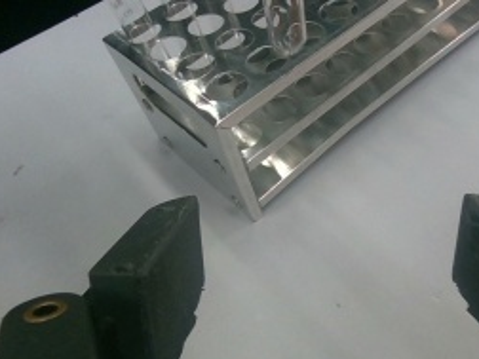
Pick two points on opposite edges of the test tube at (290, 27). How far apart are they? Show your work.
Real span ≈ 1.8 cm
Endpoints: (267, 30), (305, 26)
Apparent span = sqrt((305 - 267)^2 + (30 - 26)^2) = 38 px
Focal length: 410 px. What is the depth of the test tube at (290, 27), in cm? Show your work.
Depth = focal length * real span / apparent span = 410 * 1.8 / 38 = 19.4 cm
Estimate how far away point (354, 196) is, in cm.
22.9
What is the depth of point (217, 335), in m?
0.196
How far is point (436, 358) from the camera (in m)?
0.178
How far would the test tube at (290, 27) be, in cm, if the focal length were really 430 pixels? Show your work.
Depth = focal length * real span / apparent span = 430 * 1.8 / 38 = 20.4 cm
